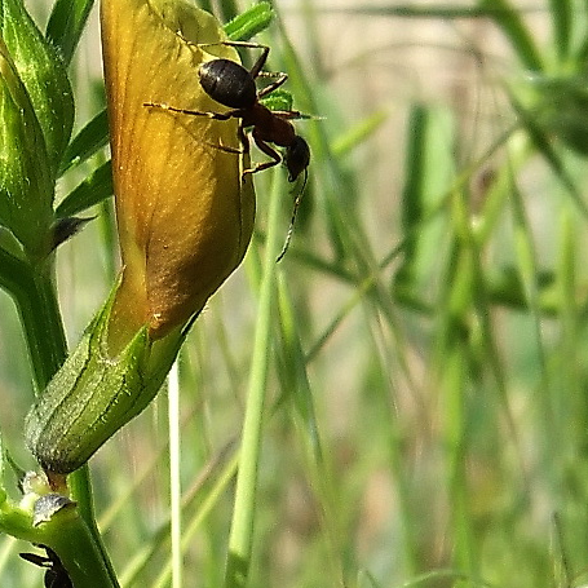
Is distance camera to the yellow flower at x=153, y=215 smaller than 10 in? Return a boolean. True
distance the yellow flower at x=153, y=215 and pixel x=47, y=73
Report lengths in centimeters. 1.0 cm.
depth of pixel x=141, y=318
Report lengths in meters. 0.131 m.
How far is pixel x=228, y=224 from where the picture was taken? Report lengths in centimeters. 12.7 cm.
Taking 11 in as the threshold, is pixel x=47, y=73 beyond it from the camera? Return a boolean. False
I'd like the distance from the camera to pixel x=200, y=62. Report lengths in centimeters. 12.6 cm.
